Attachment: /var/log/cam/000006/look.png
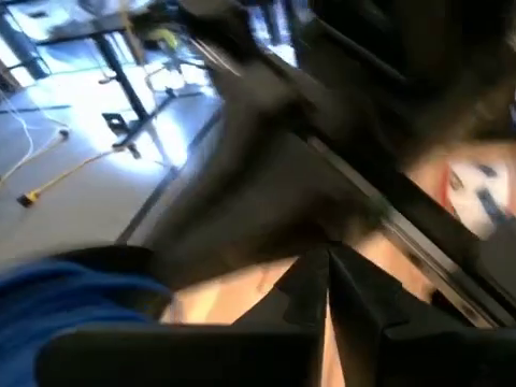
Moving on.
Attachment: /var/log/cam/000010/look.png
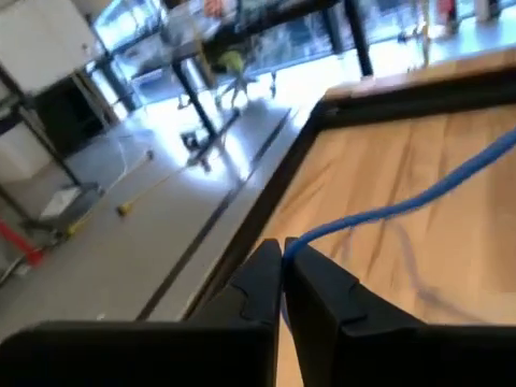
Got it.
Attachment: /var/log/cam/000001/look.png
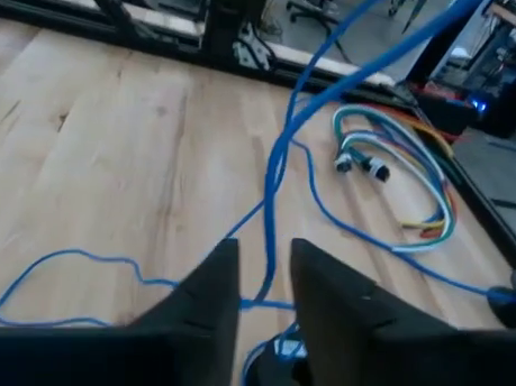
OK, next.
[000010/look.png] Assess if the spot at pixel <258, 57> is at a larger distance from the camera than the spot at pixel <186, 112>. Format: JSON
{"value": false}
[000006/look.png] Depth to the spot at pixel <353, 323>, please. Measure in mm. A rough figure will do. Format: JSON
{"value_mm": 76}
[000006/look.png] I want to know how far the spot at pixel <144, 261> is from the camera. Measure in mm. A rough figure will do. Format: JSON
{"value_mm": 111}
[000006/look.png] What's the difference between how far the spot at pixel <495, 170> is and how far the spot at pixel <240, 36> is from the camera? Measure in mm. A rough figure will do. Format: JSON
{"value_mm": 149}
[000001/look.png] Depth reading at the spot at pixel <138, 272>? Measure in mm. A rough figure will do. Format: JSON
{"value_mm": 284}
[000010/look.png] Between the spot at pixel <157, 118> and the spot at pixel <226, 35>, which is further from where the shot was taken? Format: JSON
{"value": "spot at pixel <157, 118>"}
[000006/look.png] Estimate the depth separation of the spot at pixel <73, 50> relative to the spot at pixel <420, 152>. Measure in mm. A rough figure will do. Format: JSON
{"value_mm": 3670}
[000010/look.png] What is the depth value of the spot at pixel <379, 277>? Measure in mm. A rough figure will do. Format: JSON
{"value_mm": 323}
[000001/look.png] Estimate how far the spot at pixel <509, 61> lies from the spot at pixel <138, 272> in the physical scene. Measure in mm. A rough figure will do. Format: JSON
{"value_mm": 3405}
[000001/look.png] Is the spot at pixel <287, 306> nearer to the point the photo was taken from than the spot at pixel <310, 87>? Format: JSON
{"value": true}
